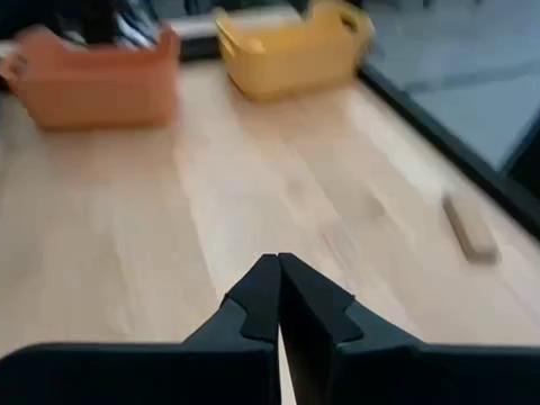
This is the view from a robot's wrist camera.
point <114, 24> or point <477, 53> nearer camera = point <114, 24>
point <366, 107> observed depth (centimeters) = 51
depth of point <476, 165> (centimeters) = 41
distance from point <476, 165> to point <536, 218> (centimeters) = 8
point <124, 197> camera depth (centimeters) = 37
